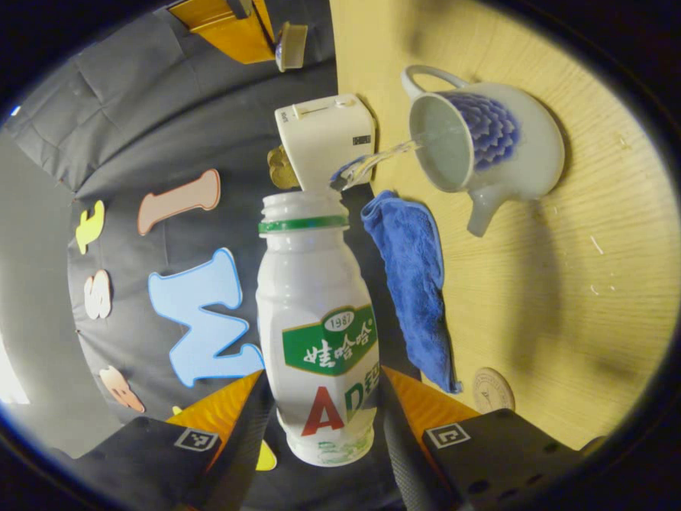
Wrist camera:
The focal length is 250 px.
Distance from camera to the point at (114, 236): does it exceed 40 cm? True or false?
true
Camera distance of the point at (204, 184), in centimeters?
60.6 cm
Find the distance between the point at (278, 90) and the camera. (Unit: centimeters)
60.8 cm
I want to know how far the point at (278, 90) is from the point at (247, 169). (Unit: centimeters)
35.6 cm
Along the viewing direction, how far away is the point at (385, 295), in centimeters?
55.8 cm
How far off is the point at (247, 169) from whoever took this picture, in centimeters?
60.1 cm
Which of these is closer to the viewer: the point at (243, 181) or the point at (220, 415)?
the point at (220, 415)
